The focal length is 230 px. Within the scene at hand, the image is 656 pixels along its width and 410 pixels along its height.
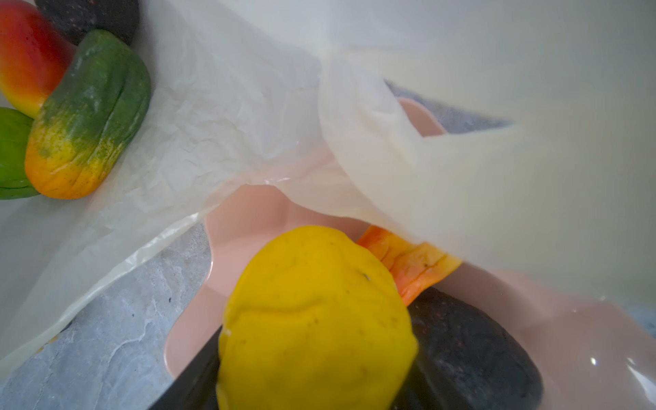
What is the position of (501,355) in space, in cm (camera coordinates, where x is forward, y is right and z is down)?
(11.5, 9.6, 7.0)

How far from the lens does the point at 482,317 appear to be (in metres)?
0.129

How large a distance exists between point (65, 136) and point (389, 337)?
8.92 inches

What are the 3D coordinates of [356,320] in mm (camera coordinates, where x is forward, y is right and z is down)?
(64, 13, 30)

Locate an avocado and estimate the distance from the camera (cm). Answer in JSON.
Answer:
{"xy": [472, 347], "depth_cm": 11.9}

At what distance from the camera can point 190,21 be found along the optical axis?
18.3 cm

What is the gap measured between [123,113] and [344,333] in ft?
0.697

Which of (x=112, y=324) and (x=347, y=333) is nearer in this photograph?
(x=347, y=333)

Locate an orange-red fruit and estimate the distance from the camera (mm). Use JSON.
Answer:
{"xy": [408, 262], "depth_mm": 125}

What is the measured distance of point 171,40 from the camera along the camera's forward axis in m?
0.187

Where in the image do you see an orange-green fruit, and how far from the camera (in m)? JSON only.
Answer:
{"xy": [84, 117], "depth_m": 0.159}

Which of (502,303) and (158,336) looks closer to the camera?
(502,303)

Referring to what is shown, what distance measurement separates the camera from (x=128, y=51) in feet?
0.545

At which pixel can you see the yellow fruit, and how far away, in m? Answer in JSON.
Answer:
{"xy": [316, 319], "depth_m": 0.061}

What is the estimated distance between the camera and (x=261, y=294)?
69mm

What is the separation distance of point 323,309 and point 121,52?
0.211 metres

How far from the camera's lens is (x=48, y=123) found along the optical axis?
0.513 feet

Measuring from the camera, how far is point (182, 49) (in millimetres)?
187

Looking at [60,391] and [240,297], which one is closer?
[240,297]

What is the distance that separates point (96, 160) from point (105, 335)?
0.540 feet

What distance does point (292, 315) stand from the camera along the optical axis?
6.2cm
